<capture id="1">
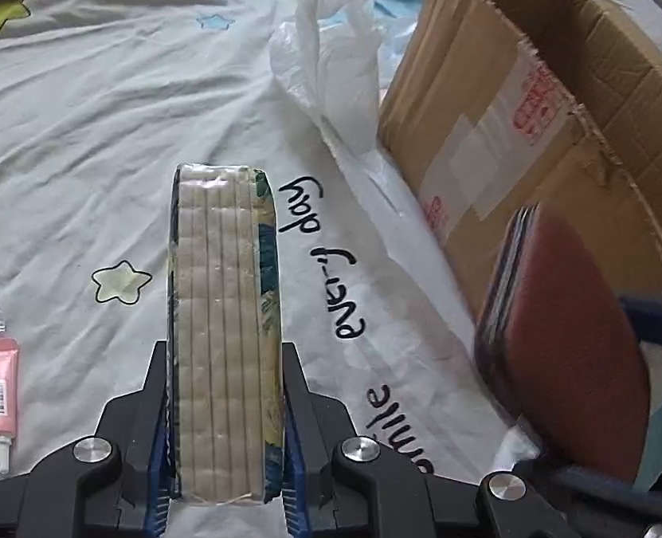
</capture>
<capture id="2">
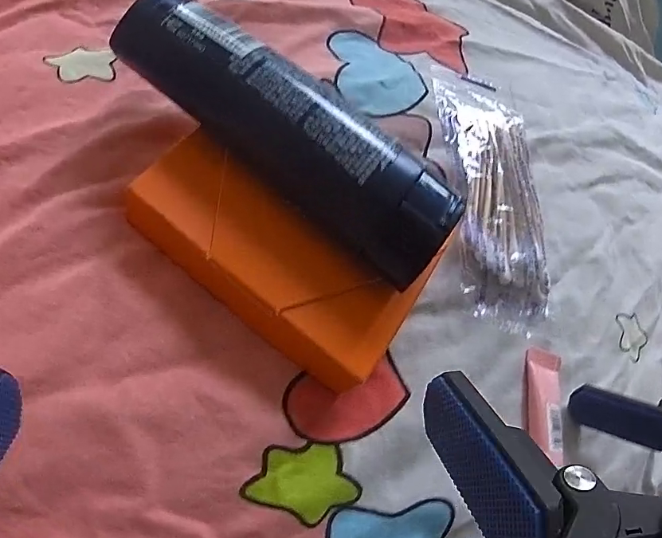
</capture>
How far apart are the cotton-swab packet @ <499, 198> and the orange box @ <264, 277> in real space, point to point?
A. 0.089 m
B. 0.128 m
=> B.
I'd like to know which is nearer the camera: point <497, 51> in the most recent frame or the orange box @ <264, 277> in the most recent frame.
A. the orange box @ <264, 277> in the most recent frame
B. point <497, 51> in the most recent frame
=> A.
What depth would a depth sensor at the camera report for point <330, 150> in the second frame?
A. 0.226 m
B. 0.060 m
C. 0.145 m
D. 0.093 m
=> C.
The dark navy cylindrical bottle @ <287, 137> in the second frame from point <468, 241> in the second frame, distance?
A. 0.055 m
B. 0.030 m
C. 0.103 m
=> C.
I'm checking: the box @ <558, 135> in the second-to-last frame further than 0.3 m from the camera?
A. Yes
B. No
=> B.
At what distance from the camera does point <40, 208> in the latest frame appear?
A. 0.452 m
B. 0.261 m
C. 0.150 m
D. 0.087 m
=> C.
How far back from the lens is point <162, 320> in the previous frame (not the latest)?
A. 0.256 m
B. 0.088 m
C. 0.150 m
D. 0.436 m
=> A.
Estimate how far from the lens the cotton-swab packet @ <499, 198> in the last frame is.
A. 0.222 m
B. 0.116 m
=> A.
